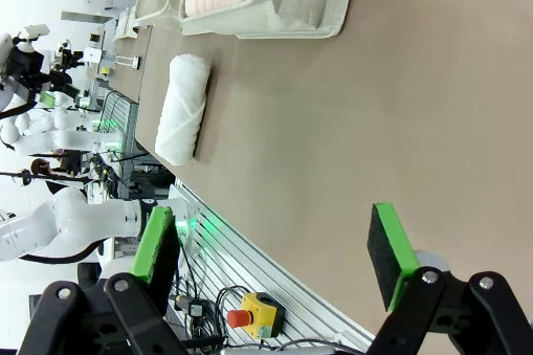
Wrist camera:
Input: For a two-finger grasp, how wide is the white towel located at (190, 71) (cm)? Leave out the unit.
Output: 7.8
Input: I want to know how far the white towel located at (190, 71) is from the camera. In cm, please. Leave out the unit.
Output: 69.7
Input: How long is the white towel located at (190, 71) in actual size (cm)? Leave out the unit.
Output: 21.8
